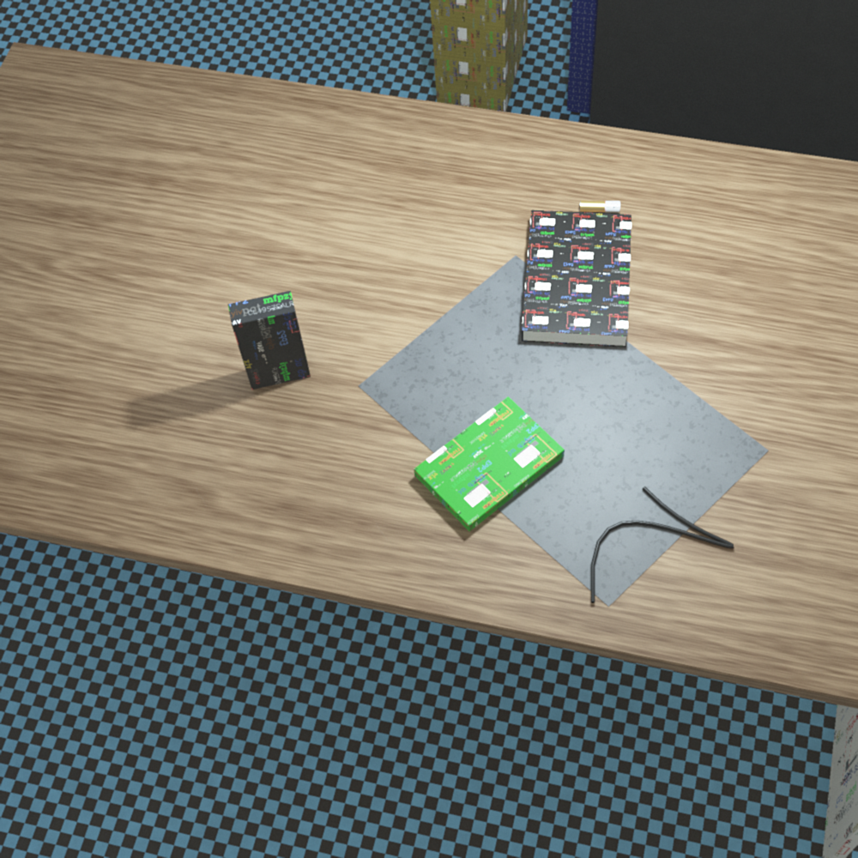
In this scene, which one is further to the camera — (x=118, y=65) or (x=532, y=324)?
(x=118, y=65)

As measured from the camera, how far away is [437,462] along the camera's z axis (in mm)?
2000

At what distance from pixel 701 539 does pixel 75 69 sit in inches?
55.67

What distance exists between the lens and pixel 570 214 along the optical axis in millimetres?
2205

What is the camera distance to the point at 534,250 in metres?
2.172

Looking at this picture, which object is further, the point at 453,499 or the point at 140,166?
the point at 140,166

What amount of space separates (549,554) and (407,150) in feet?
2.601

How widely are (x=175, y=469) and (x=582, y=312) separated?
0.666m

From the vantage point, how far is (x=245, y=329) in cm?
197.0

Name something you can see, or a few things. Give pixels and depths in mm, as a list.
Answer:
- battery (600, 206): 2230 mm

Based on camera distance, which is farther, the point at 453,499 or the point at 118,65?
the point at 118,65

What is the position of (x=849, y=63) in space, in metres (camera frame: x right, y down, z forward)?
(0.930, -0.806, 3.010)

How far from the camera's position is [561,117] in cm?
347.3

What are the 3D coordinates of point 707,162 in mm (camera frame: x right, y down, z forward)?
(467, -447, 2285)

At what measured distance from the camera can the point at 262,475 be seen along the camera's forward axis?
2030 mm

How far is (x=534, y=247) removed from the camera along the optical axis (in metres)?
2.176

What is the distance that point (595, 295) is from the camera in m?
2.123

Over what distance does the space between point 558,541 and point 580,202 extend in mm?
608
